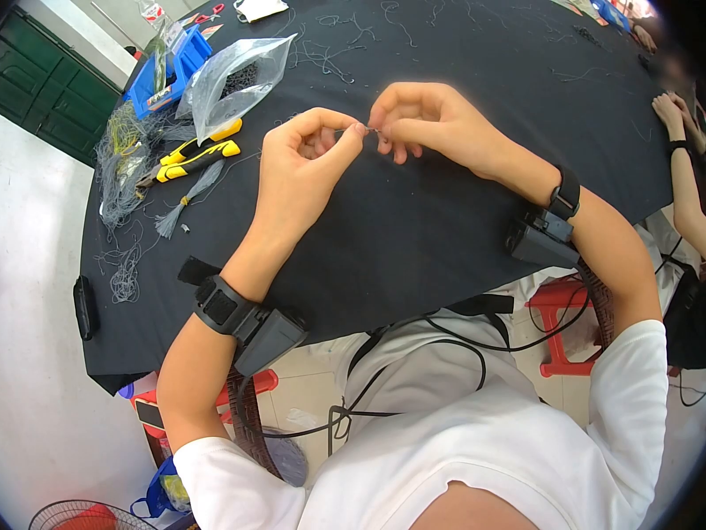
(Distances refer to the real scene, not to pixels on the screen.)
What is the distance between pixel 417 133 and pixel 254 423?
0.37 meters

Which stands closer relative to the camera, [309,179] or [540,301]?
[309,179]

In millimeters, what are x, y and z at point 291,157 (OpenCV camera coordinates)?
(-41, -74, 174)

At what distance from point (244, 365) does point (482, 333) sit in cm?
33.2

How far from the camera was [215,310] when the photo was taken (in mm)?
178

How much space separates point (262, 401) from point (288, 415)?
12.6 centimetres

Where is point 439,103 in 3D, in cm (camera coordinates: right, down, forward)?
(6.9, -12.3, 17.3)

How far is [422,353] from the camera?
0.35m

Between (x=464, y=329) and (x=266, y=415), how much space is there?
0.95 meters

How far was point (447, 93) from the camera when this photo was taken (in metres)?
0.17

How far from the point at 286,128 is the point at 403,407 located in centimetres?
32.4

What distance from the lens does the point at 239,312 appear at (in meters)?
0.19

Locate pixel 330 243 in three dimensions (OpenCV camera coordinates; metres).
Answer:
(-0.020, -0.020, 0.240)

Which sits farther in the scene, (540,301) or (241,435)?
(540,301)

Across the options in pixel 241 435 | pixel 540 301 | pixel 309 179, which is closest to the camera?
pixel 309 179

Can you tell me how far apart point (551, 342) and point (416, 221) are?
33.83 inches

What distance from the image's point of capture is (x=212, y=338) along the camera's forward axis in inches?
7.30

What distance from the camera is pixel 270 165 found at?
175mm

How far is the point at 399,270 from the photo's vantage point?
0.23 m

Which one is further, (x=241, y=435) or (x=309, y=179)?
(x=241, y=435)

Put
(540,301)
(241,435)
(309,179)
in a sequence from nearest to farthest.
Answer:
1. (309,179)
2. (241,435)
3. (540,301)

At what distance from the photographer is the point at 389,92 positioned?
0.608ft

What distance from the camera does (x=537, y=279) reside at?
0.71 metres
